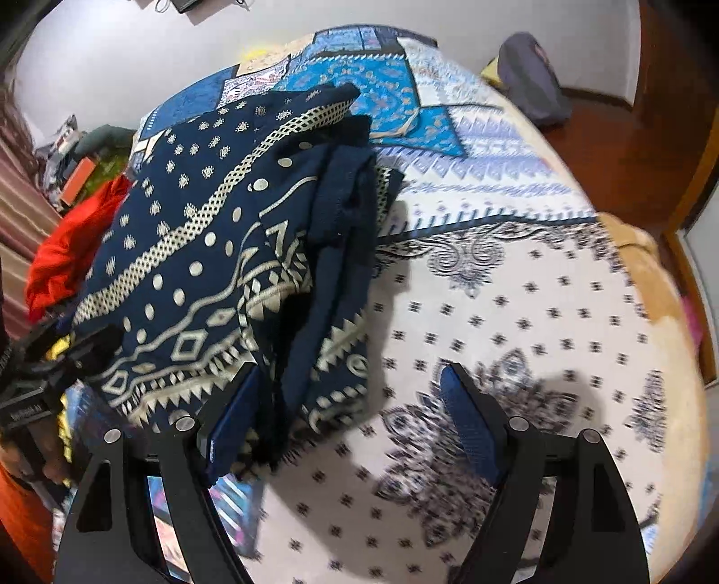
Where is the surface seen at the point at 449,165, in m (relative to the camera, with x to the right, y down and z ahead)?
(0.084, -0.114, 0.208)

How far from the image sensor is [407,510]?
97 mm

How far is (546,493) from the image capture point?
7.7 centimetres

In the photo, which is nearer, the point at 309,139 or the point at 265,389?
the point at 265,389

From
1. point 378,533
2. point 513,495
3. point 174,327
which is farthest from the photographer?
point 174,327

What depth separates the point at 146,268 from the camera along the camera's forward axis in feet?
0.450

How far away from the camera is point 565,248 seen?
128 millimetres

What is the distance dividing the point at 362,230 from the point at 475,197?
0.330 ft

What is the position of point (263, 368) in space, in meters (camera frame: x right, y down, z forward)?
(-0.036, 0.029, 0.109)

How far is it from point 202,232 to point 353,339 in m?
0.106

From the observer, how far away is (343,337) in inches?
4.69

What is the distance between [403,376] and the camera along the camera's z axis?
0.416 ft

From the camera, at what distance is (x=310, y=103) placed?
140 millimetres

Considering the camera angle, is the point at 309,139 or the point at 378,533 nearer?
the point at 378,533

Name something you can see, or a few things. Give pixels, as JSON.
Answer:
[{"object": "grey bag", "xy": [530, 81]}]

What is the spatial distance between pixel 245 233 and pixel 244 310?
42mm

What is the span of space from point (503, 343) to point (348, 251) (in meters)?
0.087

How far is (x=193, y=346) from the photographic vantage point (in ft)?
0.404
